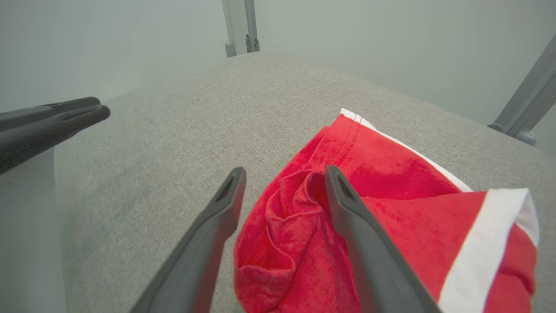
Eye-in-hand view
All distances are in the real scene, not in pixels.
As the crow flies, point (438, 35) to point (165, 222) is 66.1 centimetres.
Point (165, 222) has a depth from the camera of 19.4 centimetres.
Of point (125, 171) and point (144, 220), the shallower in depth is point (144, 220).
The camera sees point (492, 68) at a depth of 44.2 centimetres.
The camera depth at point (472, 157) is 23.1 centimetres.
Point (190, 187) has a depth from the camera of 21.7 centimetres.
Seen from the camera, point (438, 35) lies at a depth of 48.8 centimetres.
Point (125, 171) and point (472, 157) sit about 39.1 centimetres from each other.
